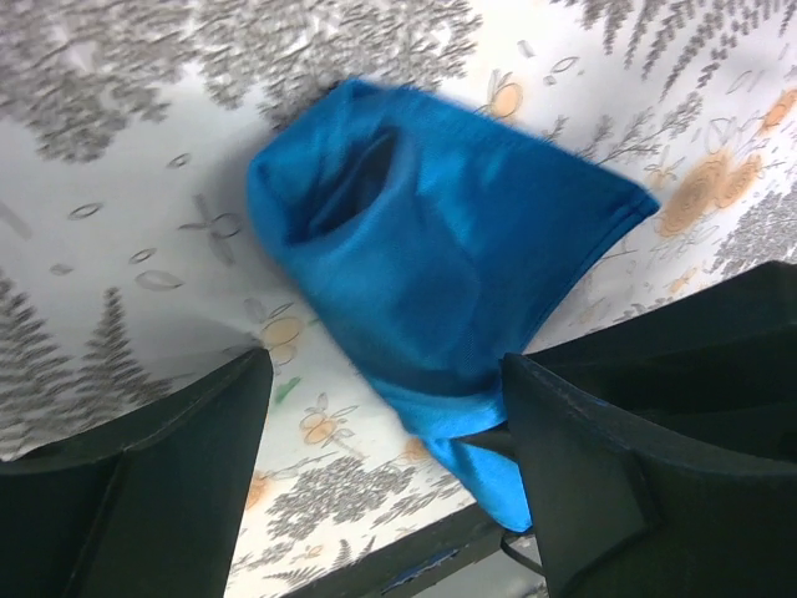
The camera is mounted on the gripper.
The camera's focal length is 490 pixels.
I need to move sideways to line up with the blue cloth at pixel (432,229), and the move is 1.4 centimeters to the right.
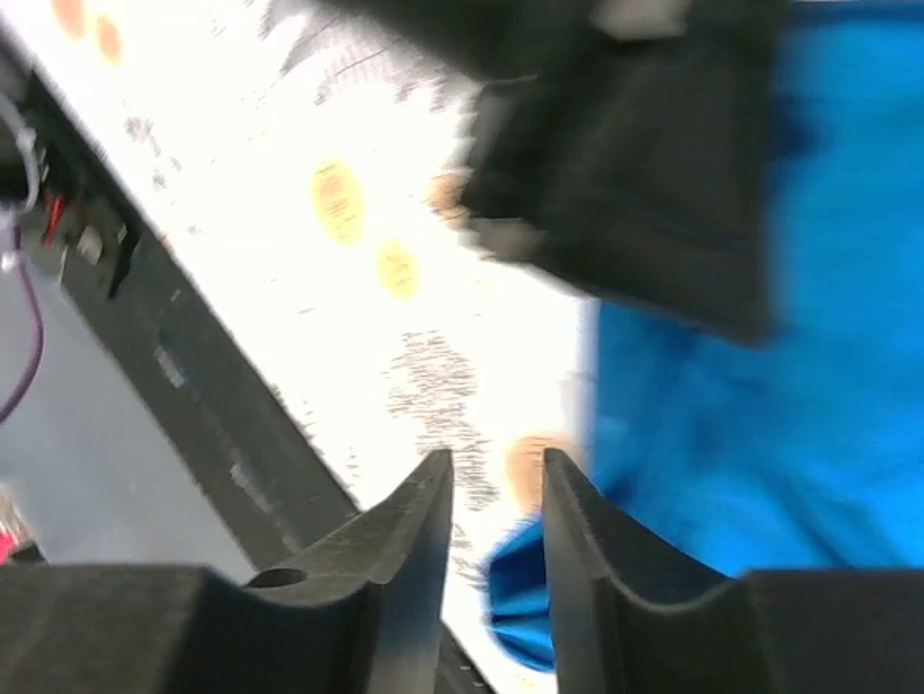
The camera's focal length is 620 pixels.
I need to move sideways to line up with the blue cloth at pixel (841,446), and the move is 10.0 centimeters to the right.
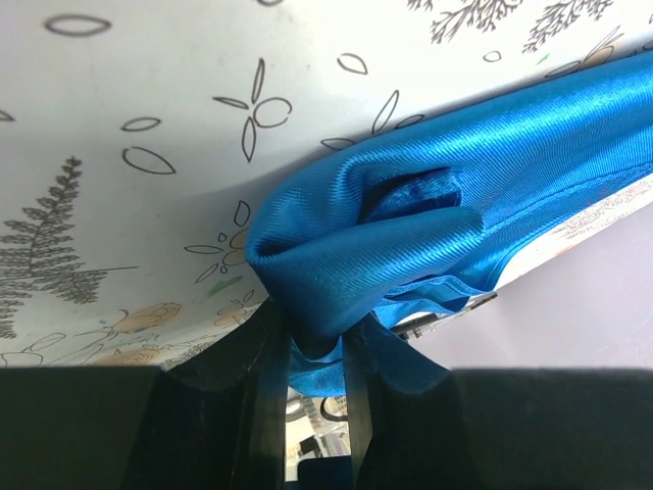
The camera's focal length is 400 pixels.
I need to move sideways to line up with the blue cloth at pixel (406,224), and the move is 2.1 centimeters to the right.
